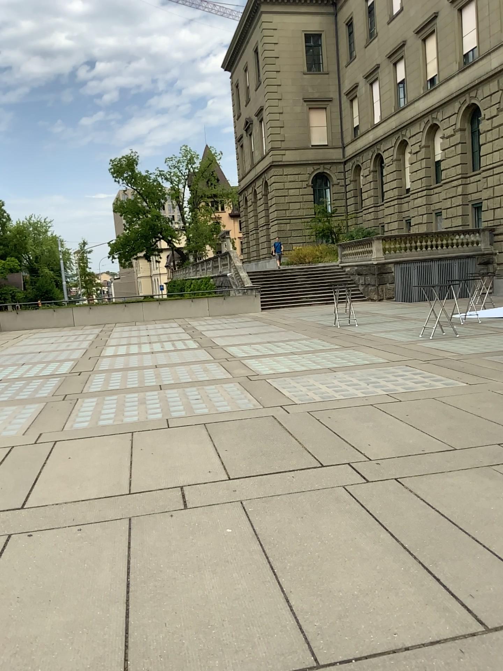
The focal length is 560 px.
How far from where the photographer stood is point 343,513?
11.5 ft

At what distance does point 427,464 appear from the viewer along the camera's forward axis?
14.0ft

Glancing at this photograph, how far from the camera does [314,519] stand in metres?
3.45

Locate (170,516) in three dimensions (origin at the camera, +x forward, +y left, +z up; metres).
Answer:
(3.61, 0.53, -1.18)

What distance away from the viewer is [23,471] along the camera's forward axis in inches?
179

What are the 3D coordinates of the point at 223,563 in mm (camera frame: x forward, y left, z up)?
(2973, 159, -1226)

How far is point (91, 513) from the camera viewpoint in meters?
3.73

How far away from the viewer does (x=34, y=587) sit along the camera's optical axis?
286 cm

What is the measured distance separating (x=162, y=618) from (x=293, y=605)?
60 centimetres

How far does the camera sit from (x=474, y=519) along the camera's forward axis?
10.9 ft

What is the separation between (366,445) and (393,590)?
2169 millimetres

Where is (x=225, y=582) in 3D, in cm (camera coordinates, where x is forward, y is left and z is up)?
(280, 14, -124)

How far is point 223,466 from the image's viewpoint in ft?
14.6

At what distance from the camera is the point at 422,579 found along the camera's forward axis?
107 inches
